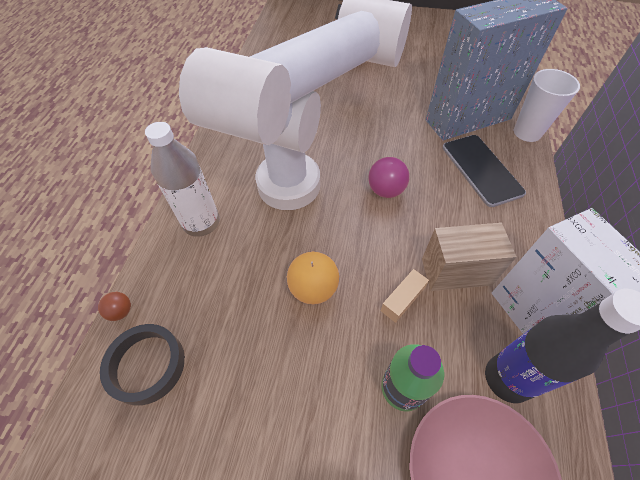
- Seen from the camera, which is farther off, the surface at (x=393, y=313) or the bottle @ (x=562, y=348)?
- The surface at (x=393, y=313).
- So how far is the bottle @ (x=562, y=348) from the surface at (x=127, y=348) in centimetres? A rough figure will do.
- About 50 centimeters.
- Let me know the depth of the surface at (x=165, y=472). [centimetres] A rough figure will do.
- About 43 centimeters.
